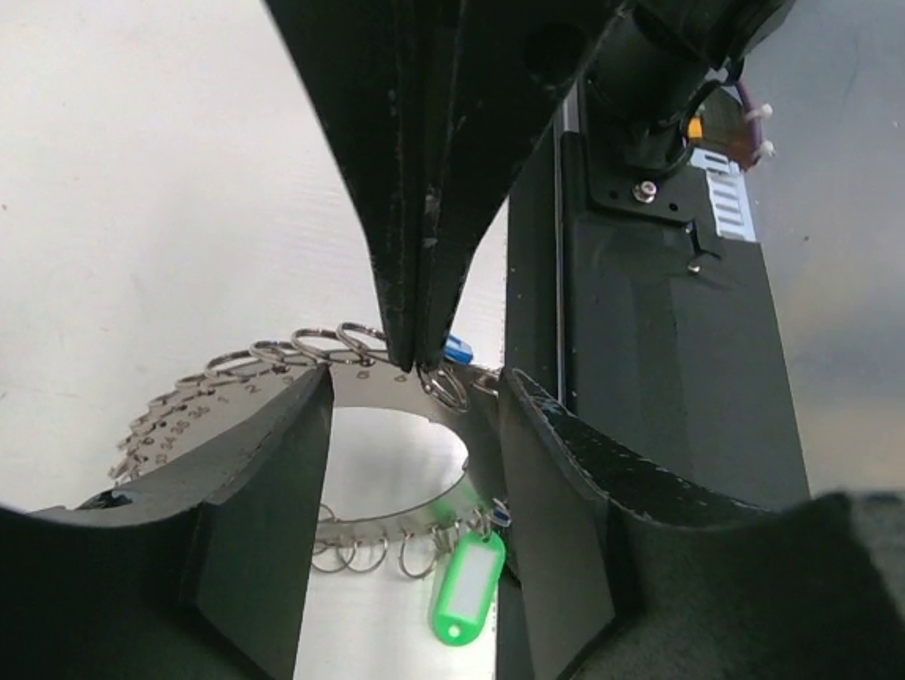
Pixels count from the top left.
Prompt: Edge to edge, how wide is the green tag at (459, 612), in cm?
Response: 2.1 centimetres

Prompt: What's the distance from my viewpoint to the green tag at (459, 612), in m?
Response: About 0.251 metres from the camera.

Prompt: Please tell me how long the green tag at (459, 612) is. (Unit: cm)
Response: About 4.3 centimetres.

